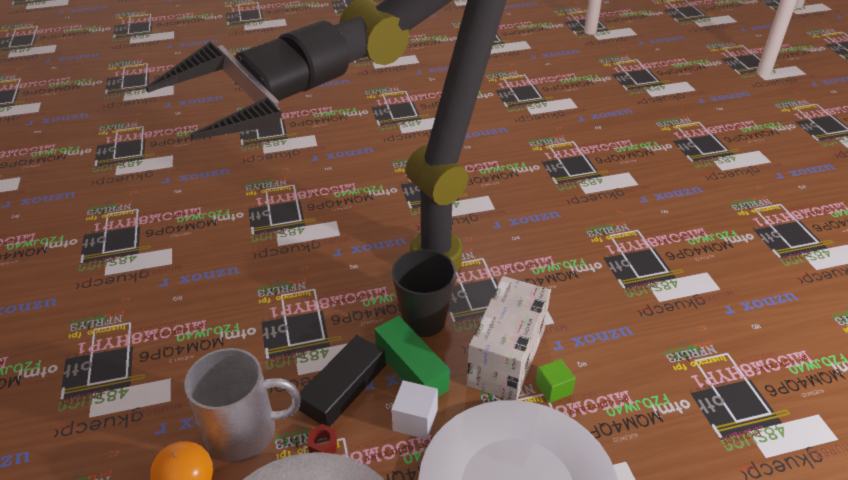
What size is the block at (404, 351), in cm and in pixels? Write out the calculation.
Real size: about 11.7 cm
Edges: (380, 326), (443, 393)
Size in the image = sqrt((443 - 380)^2 + (393 - 326)^2) = 92 px
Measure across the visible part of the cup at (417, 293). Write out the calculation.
Real size: about 7.0 cm
Edges: (396, 293), (451, 293)
Size in the image = 451 - 396 = 55 px
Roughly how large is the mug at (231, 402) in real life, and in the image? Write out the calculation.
Real size: about 12.5 cm
Edges: (190, 368), (272, 436)
Size in the image = sqrt((272 - 190)^2 + (436 - 368)^2) = 107 px
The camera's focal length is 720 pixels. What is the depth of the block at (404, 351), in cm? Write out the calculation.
Depth = focal length * real size / size in the image = 720 * 11.7 / 92 = 91.6 cm
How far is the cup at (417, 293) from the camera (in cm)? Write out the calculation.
Depth = focal length * real size / size in the image = 720 * 7.0 / 55 = 91.6 cm
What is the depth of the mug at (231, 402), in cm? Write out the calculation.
Depth = focal length * real size / size in the image = 720 * 12.5 / 107 = 84.1 cm
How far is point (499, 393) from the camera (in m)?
0.889
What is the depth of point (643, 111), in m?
1.386
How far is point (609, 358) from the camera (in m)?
0.938
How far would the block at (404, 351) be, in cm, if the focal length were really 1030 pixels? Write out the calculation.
Depth = focal length * real size / size in the image = 1030 * 11.7 / 92 = 131.0 cm
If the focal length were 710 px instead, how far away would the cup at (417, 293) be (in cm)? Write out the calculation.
Depth = focal length * real size / size in the image = 710 * 7.0 / 55 = 90.4 cm
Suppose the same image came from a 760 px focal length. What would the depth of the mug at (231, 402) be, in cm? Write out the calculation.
Depth = focal length * real size / size in the image = 760 * 12.5 / 107 = 88.8 cm
